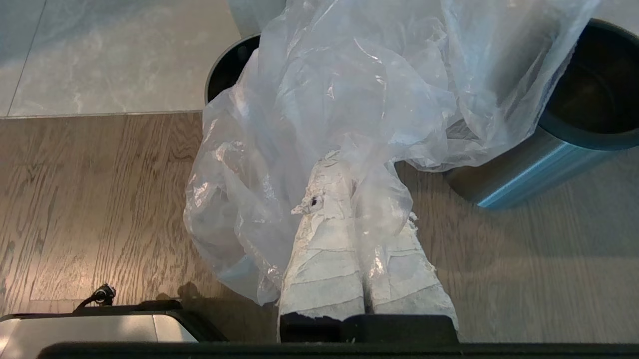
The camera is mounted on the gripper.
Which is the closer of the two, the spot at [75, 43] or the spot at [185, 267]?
Closer: the spot at [185, 267]
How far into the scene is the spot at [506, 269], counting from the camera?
Estimated at 657 mm.
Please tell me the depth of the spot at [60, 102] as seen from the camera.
Roughly 831 mm.
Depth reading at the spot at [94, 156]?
I'd say 778 mm.
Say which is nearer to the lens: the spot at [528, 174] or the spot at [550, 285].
The spot at [528, 174], I think.
